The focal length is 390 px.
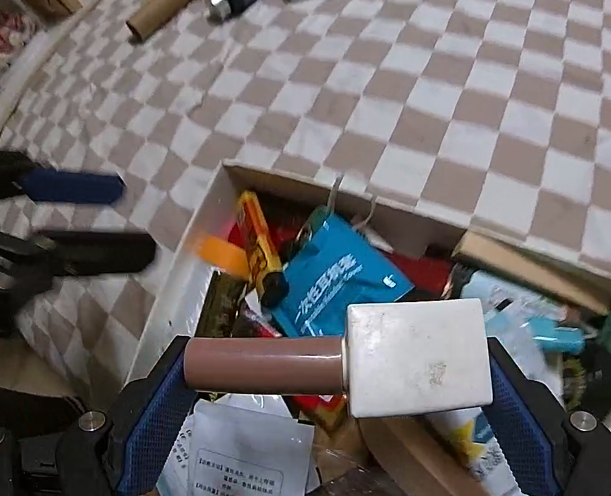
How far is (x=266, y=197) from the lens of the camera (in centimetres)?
27.6

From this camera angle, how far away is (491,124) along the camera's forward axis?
0.857 feet

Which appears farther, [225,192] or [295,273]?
[225,192]

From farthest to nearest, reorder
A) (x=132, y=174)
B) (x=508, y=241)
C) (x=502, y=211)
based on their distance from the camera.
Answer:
1. (x=132, y=174)
2. (x=502, y=211)
3. (x=508, y=241)

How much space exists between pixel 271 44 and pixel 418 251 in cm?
28.8

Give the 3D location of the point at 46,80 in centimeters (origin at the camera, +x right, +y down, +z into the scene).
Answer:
(-43.2, -26.6, 48.5)

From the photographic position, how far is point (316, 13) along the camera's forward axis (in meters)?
0.38

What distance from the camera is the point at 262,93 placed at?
0.34m

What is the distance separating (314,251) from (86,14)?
0.67m

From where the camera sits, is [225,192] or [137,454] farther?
[225,192]

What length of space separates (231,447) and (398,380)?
0.376 ft

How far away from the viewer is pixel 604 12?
26.3 cm

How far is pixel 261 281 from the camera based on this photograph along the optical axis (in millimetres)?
212

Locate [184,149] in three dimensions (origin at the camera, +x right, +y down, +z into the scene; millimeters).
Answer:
(-112, -89, 336)

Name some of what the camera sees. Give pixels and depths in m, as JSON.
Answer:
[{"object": "full box", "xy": [184, 271], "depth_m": 0.247}, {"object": "white-capped bottle", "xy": [414, 359], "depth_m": 0.094}]

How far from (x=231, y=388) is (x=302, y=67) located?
1.058 feet

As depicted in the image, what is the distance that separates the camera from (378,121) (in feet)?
0.96

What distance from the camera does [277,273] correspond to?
208 millimetres
